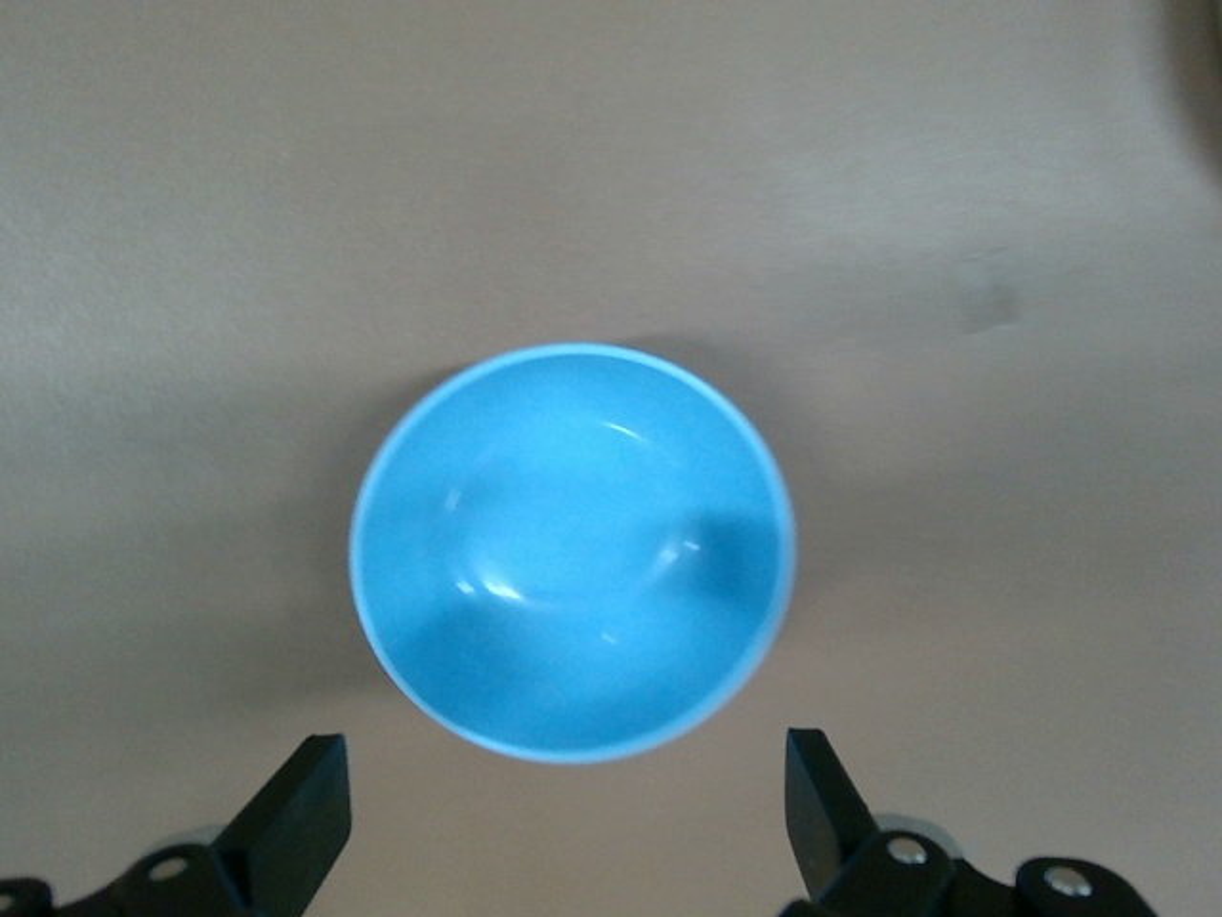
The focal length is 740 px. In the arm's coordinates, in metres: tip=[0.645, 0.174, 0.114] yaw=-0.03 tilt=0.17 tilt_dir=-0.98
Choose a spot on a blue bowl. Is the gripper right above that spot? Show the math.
Blue bowl: pixel (569, 558)
Going straight down, the gripper lands at: (558, 572)
Error right in the image: about 0.004 m
Error up in the image: about 0.005 m
Image right, in the arm's axes = (cos(yaw), sin(yaw)) = (cos(-0.03), sin(-0.03)) = (1.000, -0.030)
Image up, in the arm's axes = (-sin(yaw), cos(yaw)) = (0.030, 1.000)
Move = error right * image right + error up * image up = 0.004 * (1.000, -0.030) + 0.005 * (0.030, 1.000) = (0.004, 0.005) m
Target = tip + move = (0.645, 0.174) + (0.004, 0.005) = (0.649, 0.179) m
Length of the move = sqrt(0.004^2 + 0.005^2) = 0.006 m
Lined up (within 0.02 m)? 0.006 < 0.02, so yes
